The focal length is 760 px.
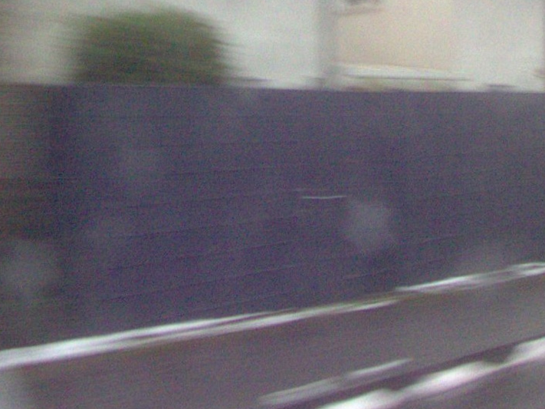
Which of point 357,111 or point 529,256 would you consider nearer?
point 357,111

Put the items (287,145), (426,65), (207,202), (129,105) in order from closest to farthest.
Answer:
(129,105) < (207,202) < (287,145) < (426,65)

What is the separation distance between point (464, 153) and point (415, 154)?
912 mm

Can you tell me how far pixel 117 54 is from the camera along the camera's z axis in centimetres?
848

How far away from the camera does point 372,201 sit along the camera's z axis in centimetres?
691

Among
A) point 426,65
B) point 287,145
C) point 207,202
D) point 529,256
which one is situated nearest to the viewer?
point 207,202

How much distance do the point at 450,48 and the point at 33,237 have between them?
34.6ft

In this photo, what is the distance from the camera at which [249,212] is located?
5919 millimetres

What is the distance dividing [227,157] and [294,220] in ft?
2.75

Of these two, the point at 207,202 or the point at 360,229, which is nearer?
the point at 207,202

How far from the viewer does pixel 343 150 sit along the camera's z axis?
260 inches

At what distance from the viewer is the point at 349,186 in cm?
669

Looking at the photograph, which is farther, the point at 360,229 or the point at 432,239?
the point at 432,239

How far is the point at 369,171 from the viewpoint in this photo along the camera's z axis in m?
6.81

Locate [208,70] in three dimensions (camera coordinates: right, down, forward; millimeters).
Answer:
(-722, -1475, 8593)

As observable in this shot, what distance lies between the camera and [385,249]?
710 cm

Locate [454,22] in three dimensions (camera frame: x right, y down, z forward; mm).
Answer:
(3355, -3206, 13751)

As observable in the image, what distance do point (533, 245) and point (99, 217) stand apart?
5.49 m

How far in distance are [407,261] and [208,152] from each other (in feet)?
8.12

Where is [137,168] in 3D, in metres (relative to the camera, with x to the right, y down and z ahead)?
(-0.93, -0.24, 5.27)

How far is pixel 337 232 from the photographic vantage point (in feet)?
21.8

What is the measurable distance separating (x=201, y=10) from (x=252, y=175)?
365cm

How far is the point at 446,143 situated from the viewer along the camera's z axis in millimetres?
7490
